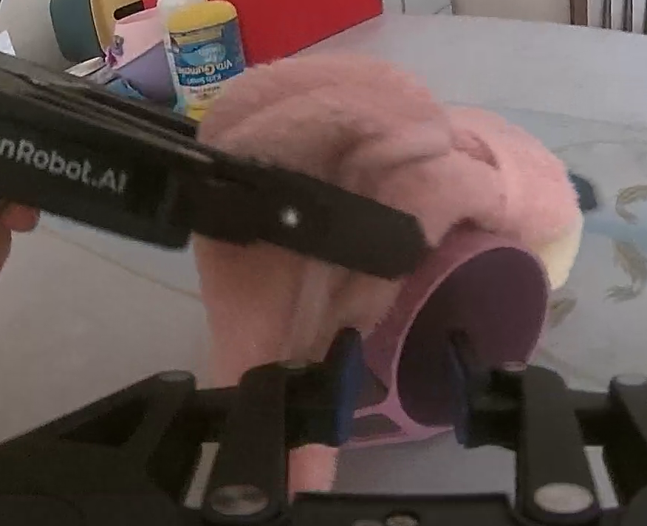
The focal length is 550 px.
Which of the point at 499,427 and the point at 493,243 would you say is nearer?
the point at 499,427

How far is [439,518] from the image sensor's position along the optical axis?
5.6cm

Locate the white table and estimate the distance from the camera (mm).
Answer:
(635, 65), 496 mm

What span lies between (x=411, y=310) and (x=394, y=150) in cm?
4.6

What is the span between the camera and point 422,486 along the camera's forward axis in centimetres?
19.7

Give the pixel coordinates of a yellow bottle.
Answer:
[196, 42]

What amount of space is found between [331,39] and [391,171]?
63.7cm

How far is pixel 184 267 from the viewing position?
0.337 metres

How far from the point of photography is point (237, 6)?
57.7cm

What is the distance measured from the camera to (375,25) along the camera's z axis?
73.6 centimetres

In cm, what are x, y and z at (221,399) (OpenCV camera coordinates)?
(-1.8, 2.4, 9.2)

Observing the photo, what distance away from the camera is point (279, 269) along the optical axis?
14.8 cm

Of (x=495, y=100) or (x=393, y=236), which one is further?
(x=495, y=100)

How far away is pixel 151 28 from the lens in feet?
1.759

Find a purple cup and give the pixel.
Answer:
(475, 315)

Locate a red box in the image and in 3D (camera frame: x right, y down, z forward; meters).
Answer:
(283, 4), at (-0.056, -0.315, 0.624)

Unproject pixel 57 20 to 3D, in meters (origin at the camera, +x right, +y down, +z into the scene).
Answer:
(-0.446, -0.373, 0.753)

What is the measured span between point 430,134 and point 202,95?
1.244ft

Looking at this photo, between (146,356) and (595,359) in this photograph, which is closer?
(595,359)

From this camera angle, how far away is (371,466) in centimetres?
20.9

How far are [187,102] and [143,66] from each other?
0.122 metres
